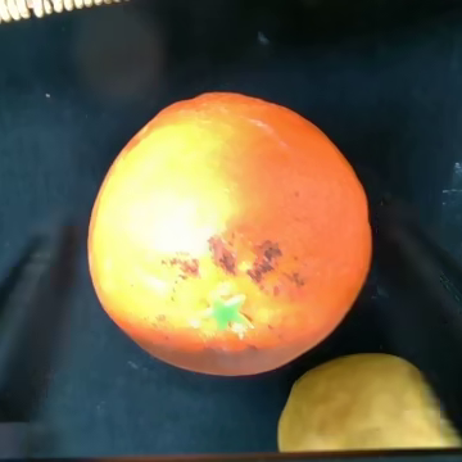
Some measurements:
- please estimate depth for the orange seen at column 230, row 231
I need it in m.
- ~0.077 m
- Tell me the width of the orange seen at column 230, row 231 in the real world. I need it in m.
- ~0.062 m
